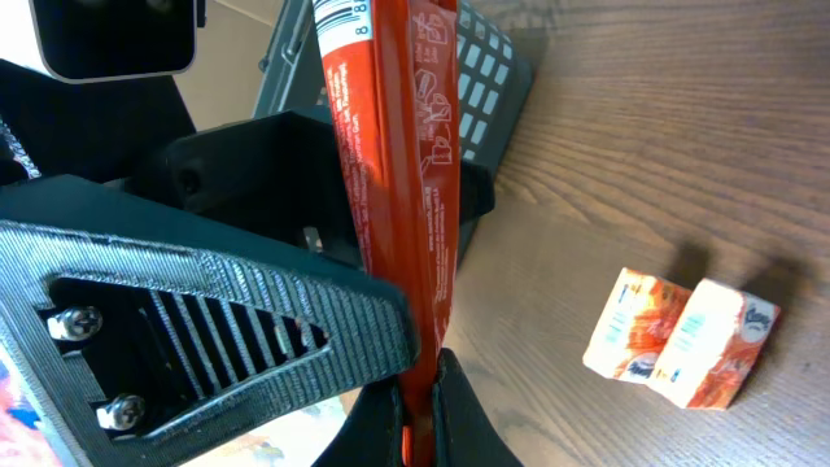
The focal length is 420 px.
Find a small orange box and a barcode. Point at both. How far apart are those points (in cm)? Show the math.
Small orange box: pixel (728, 318), depth ~ 23.0 cm
Barcode: pixel (346, 20), depth ~ 7.6 cm
Gap across the image ~ 20.6 cm
Depth gap = 23.0 - 7.6 = 15.4 cm
Distance = sqrt(gap across the image**2 + depth gap**2) = sqrt(20.6**2 + 15.4**2) = 25.7 cm
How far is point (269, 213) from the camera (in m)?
0.15
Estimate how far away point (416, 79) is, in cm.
7.9
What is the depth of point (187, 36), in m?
0.12
